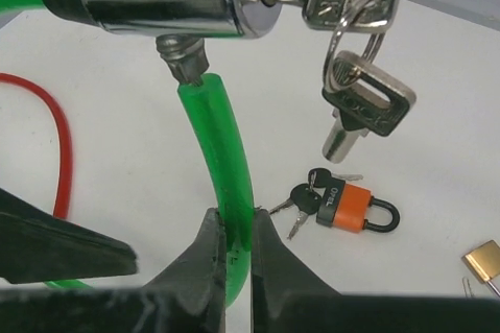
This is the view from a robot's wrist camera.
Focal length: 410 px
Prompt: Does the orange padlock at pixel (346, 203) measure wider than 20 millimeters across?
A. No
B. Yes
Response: B

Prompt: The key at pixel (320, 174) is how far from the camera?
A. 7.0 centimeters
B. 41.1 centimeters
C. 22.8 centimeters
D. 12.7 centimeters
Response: B

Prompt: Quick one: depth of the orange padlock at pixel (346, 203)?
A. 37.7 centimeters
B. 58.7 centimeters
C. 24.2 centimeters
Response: A

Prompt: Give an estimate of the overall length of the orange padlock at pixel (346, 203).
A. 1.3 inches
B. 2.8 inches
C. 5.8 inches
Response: B

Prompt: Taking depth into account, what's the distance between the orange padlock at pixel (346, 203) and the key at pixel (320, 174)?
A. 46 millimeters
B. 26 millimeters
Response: A

